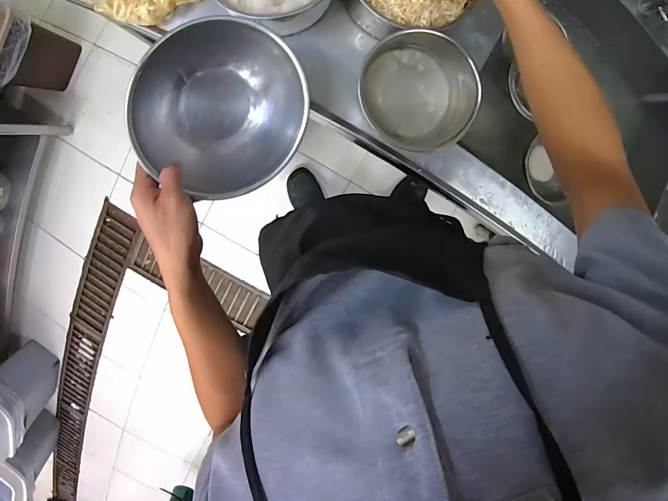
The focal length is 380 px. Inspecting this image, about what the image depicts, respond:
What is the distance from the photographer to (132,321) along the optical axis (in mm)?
1446

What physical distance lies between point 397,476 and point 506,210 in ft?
1.71

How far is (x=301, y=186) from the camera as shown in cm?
129.1

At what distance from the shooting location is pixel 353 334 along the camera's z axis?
26.2cm

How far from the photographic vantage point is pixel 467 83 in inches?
17.35

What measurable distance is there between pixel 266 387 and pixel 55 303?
5.580 feet

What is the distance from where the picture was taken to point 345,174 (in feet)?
4.37

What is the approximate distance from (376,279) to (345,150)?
1129 millimetres

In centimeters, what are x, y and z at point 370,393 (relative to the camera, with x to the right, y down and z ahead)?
(2.0, 8.2, 20.5)

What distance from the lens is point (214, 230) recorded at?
1350mm

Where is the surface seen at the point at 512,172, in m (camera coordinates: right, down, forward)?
(0.378, -0.165, 0.731)

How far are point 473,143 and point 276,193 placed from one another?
2.455 ft

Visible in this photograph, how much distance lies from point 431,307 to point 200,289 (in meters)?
0.24

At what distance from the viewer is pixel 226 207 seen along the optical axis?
1.34 meters

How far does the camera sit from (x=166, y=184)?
348 mm

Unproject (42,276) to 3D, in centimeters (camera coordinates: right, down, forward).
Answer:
(-133.8, 12.2, 135.0)

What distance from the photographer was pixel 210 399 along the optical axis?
395mm
